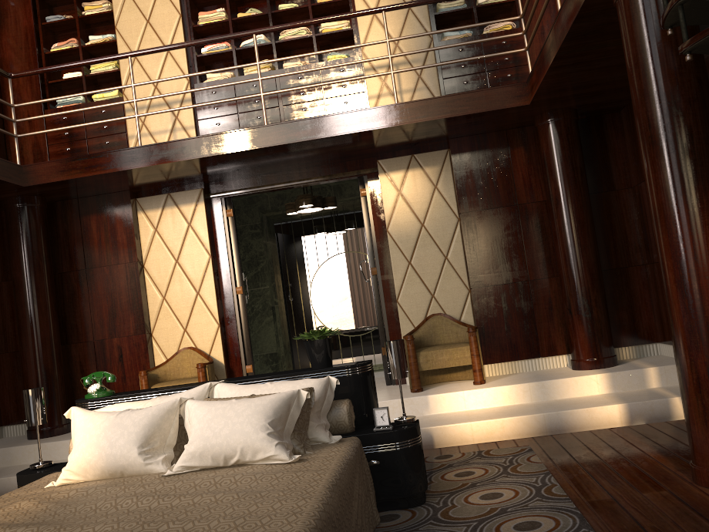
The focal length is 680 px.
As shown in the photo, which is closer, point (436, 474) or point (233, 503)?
point (233, 503)

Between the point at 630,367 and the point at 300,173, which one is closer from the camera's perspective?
the point at 630,367

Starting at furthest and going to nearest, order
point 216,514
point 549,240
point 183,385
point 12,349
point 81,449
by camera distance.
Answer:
point 12,349, point 549,240, point 183,385, point 81,449, point 216,514

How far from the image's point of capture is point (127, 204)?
5.76 metres

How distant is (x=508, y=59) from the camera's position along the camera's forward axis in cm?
567

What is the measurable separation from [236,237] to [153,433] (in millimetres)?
3317

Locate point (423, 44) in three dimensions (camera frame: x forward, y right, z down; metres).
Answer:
(5.68, 0.57, -1.84)

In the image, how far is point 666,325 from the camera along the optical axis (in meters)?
5.04

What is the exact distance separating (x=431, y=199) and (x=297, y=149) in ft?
3.95

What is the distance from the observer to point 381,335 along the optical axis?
227 inches

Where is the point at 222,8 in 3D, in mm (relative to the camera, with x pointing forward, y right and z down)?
(6039, -1166, -2267)

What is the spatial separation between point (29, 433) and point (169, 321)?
1.37 m

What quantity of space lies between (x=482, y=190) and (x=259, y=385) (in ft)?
9.73

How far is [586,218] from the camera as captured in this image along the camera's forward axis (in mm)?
5031

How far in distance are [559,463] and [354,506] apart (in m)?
1.50

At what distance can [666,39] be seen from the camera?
288cm

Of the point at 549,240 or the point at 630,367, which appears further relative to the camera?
the point at 549,240

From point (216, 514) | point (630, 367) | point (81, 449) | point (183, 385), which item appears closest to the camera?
point (216, 514)

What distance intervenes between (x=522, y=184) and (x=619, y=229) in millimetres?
824

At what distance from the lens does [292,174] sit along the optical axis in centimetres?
587

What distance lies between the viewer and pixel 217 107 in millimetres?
5883

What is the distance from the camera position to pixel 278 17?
6077 mm

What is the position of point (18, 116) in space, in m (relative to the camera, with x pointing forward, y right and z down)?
(6.06, -2.98, -1.32)
